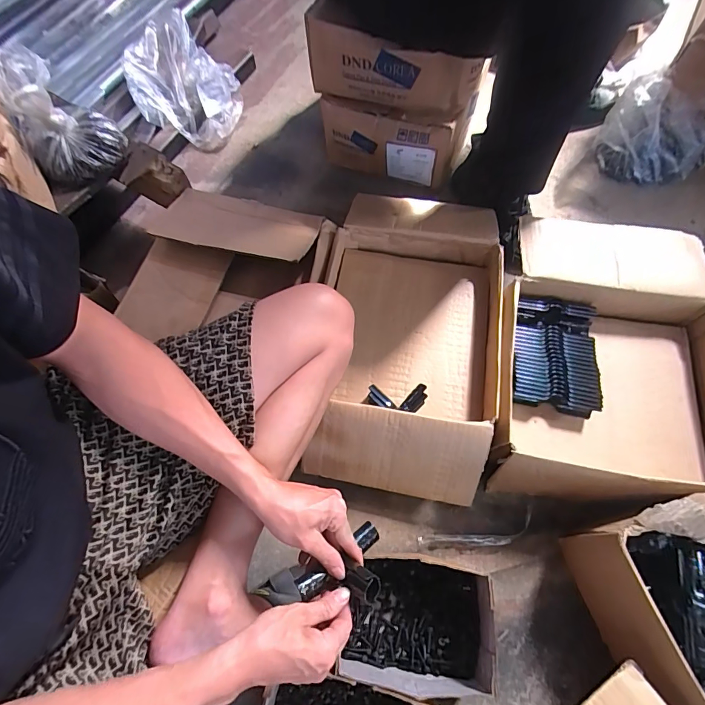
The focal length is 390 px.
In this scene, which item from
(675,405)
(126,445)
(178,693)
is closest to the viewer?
(178,693)

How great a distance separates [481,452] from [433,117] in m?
0.662

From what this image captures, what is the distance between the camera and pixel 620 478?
515 millimetres

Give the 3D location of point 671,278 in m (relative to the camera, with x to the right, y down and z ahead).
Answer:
(0.551, -0.123, 0.700)

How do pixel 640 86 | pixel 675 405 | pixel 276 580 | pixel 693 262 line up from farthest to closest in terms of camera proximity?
pixel 640 86 > pixel 693 262 > pixel 675 405 > pixel 276 580

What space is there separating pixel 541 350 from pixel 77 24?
4.307 feet

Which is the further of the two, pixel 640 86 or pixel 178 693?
pixel 640 86

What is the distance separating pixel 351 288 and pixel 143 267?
0.348 meters

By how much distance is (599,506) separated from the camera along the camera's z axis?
60.5 centimetres

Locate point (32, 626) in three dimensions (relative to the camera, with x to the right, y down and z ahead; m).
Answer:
(-0.269, 0.231, 0.309)

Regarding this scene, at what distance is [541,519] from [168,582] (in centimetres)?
54.2

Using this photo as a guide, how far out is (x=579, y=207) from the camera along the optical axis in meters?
0.898

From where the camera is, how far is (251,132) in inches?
37.76

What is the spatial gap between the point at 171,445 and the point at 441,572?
1.377 ft

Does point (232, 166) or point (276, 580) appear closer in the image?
point (276, 580)

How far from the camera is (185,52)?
0.915m

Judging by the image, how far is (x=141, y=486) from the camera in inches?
16.36

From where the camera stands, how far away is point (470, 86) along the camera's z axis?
0.819 m

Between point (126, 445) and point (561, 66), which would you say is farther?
point (561, 66)

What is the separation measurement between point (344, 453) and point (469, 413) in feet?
0.655

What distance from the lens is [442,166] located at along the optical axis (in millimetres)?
868

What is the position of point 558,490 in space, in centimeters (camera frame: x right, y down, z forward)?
(30.8, 21.0, 57.9)

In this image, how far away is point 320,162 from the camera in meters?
0.916
